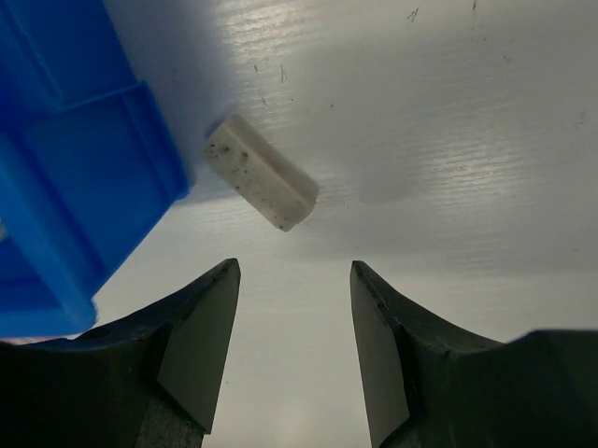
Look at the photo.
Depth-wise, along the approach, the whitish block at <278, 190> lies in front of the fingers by 32 mm.
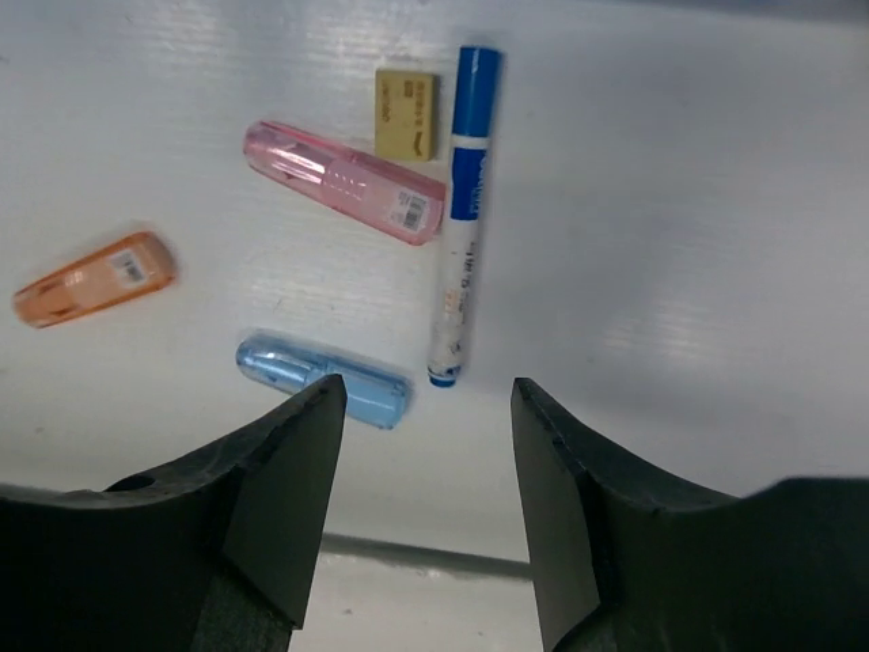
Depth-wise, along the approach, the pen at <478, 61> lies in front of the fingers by 114 mm.
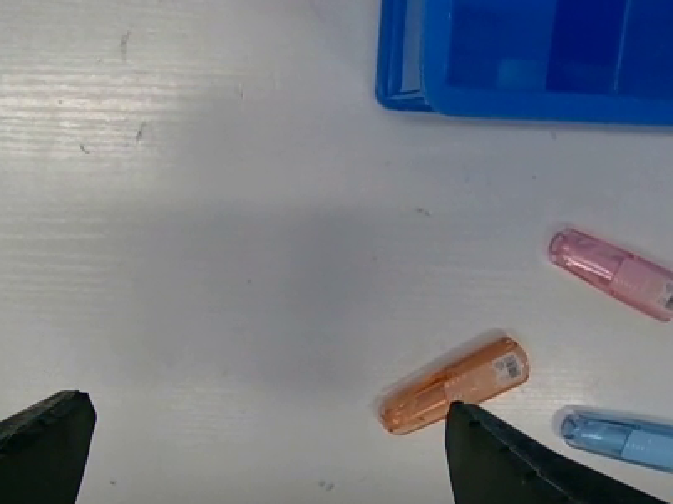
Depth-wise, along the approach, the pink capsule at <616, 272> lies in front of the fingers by 168 mm.
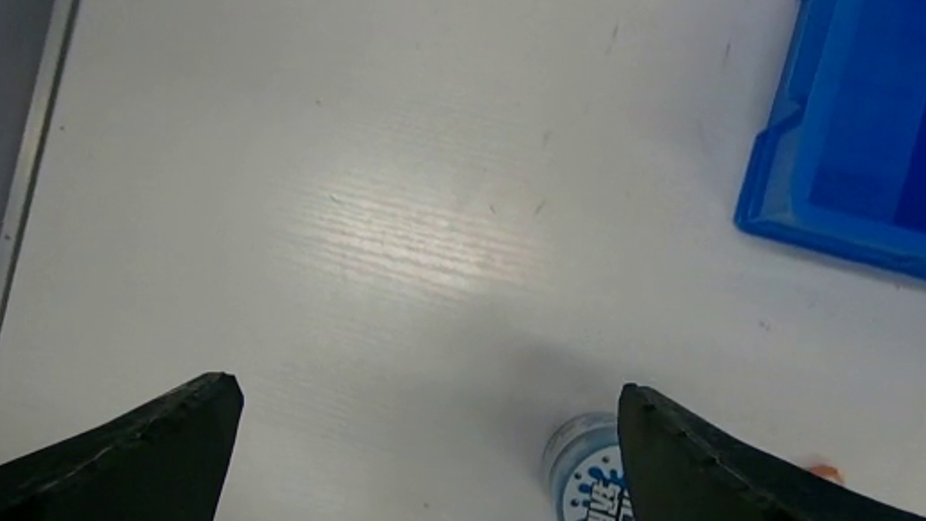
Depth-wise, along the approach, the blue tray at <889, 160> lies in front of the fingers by 234 mm.
